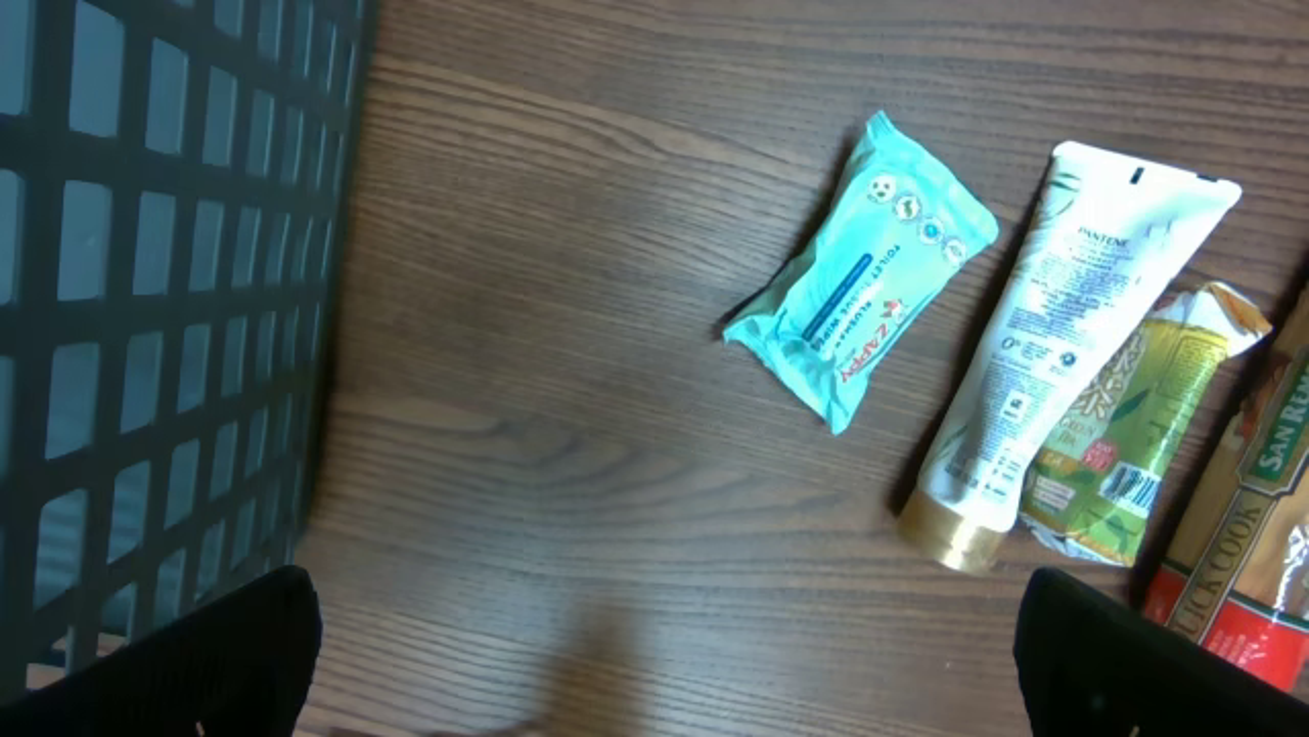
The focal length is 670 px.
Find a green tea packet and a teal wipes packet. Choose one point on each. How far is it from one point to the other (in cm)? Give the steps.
Green tea packet: at (1123, 430), depth ≈ 30.5 cm
Teal wipes packet: at (862, 271), depth ≈ 30.4 cm
Gap in the image plane ≈ 14.3 cm
Depth gap = 30.5 − 30.4 = 0.1 cm
Distance = √(gap in the image plane² + depth gap²) = √(14.3² + 0.1²) = 14.3 cm
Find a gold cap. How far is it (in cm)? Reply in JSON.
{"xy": [956, 535], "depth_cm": 31.1}
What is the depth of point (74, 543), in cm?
16.0
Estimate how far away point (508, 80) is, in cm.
32.2
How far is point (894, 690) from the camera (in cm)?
37.2
